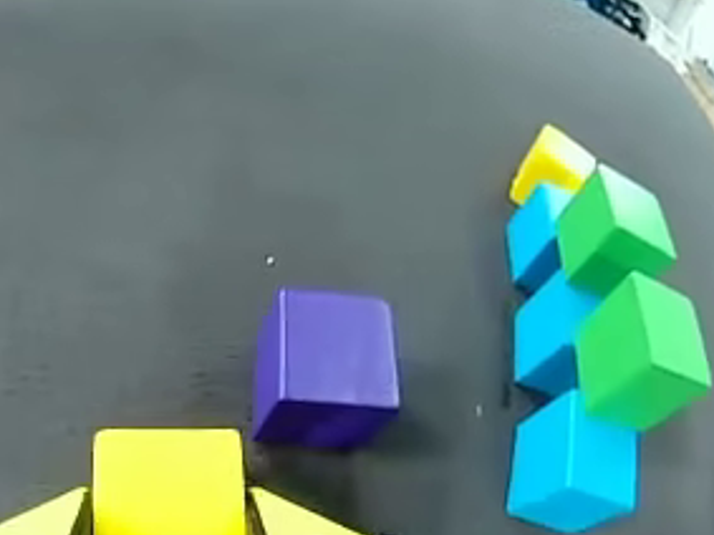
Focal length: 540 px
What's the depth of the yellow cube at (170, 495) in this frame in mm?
~90 mm
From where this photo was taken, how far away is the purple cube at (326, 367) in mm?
~118 mm
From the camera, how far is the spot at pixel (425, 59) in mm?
~296 mm
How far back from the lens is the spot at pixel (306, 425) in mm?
~124 mm
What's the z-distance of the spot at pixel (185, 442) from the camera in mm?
~98 mm
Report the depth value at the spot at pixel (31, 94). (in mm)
~183 mm
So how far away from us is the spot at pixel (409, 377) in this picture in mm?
~162 mm
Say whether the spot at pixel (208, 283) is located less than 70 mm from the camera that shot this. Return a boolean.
false
